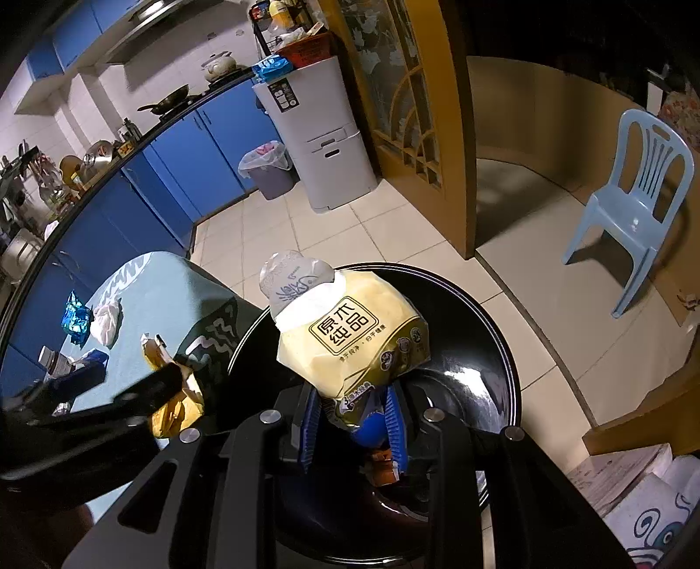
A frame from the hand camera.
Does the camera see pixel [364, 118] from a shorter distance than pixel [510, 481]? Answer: Nope.
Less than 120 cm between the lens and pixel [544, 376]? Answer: Yep.
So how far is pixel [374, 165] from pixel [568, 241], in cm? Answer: 97.4 cm.
